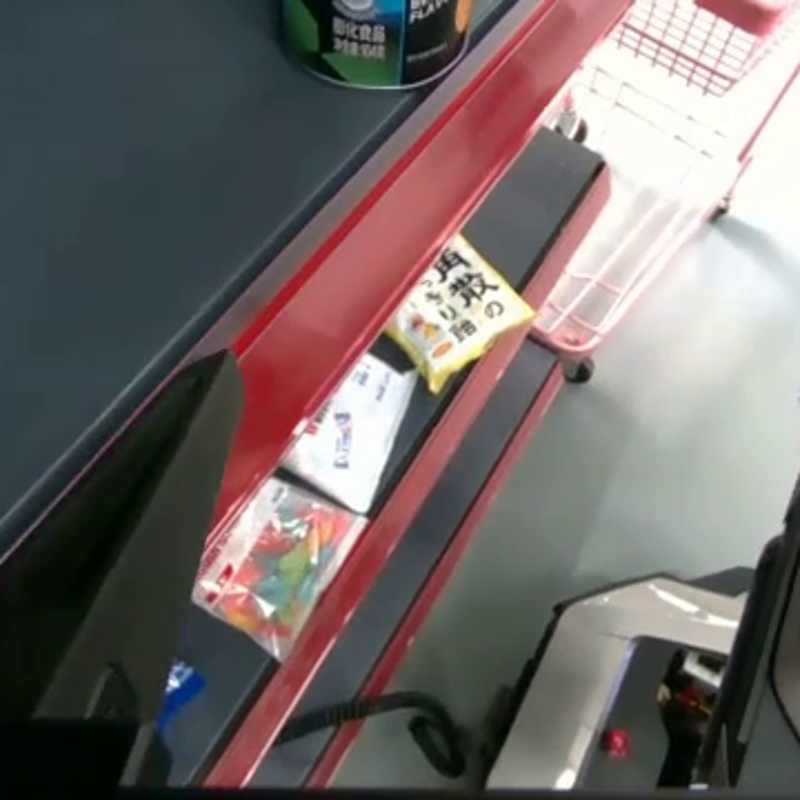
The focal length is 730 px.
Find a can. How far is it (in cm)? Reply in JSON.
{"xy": [372, 43], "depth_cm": 23.4}
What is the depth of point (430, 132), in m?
0.244
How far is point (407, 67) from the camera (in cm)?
24.0
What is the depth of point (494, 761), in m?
0.954
